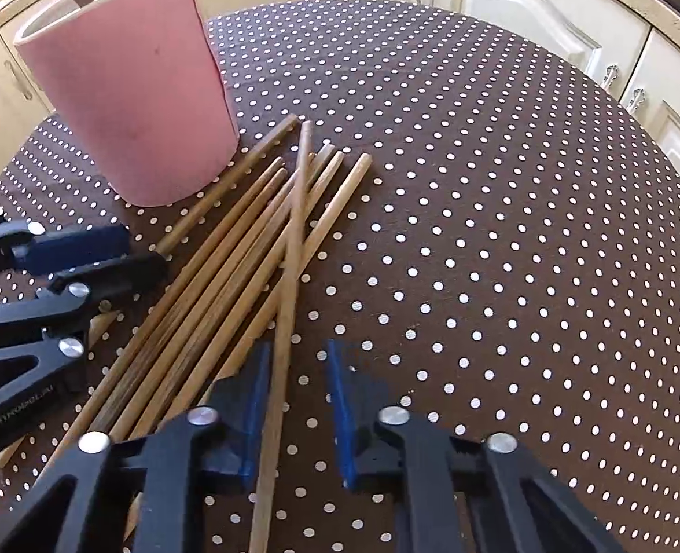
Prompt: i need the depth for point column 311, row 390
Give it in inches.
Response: 4.9 in

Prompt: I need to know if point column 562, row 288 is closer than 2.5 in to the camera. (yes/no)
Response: no

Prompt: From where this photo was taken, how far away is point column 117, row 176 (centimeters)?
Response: 14.2 cm

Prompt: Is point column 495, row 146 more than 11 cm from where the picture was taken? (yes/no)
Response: yes

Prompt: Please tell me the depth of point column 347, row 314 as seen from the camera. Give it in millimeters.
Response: 137 mm

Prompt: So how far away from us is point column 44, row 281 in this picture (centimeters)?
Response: 14.5 cm

